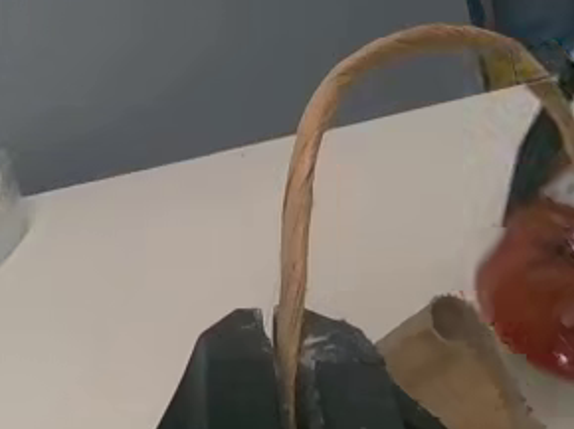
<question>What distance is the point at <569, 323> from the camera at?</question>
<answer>28.9 cm</answer>
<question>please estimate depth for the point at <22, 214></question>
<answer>69.7 cm</answer>
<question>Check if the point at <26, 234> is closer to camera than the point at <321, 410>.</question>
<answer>No</answer>
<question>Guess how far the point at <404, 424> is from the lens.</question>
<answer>7.0 cm</answer>
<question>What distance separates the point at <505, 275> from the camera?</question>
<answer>30.1 cm</answer>
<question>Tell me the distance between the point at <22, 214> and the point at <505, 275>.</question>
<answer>51.1 cm</answer>
